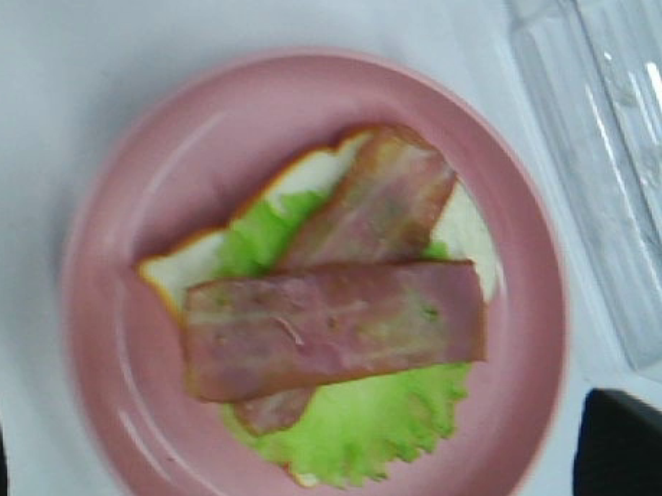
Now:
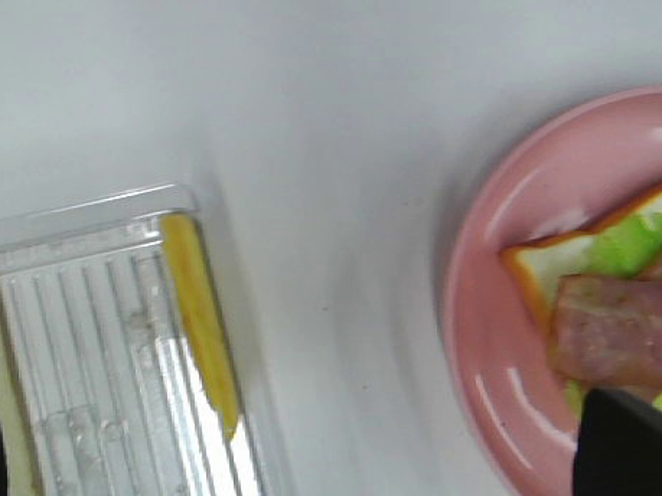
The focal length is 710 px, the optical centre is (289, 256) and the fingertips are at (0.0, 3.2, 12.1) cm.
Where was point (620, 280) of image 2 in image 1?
[255, 277]
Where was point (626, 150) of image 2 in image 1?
[250, 126]
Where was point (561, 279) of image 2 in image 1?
[187, 291]
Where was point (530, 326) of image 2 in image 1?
[180, 343]
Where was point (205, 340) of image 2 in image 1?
out of view
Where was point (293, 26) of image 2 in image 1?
out of view
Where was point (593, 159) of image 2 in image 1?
[216, 142]
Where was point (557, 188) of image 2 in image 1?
[183, 180]
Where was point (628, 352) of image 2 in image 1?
[273, 356]
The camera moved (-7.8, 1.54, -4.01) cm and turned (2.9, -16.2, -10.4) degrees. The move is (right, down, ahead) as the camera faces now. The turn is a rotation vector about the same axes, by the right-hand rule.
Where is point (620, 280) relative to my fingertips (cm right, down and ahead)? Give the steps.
Same point in image 1: (255, 277)
Lens distortion: small
With the camera's turn undone = (255, 277) rotated by (-2.9, 16.2, 10.4) degrees = (451, 326)
Disparity in x = 451 − 620 = -169 px
Pixels from centre = 451 − 289 = 162 px
Depth = (focal length × move right − pixels from centre × move ahead) ÷ disparity = (710 × (-7.8) − 162 × (-4.01)) ÷ (-169) = (-5538 − (-649.62)) ÷ (-169) = -4888.38 ÷ (-169) = 28.9 cm
Right of the camera ≈ 13.3 cm
Down from the camera ≈ 1.0 cm
From the fingertips = (right, down, depth) − fingertips = (13.3, 1.0, 28.9) − (0.0, 3.2, 12.1) = (13.3, -2.2, 16.8) cm
Between the fingers? no
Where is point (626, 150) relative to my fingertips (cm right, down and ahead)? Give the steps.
Same point in image 1: (250, 126)
Lens distortion: small
With the camera's turn undone = (250, 126) rotated by (-2.9, 16.2, 10.4) degrees = (474, 173)
Disparity in x = 474 − 626 = -152 px
Pixels from centre = 474 − 289 = 185 px
Depth = (focal length × move right − pixels from centre × move ahead) ÷ disparity = (710 × (-7.8) − 185 × (-4.01)) ÷ (-152) = (-5538 − (-741.85)) ÷ (-152) = -4796.15 ÷ (-152) = 31.6 cm
Right of the camera ≈ 14.8 cm
Down from the camera ≈ -4.7 cm
From the fingertips = (right, down, depth) − fingertips = (14.8, -4.7, 31.6) − (0.0, 3.2, 12.1) = (14.8, -7.9, 19.5) cm
Between the fingers? no
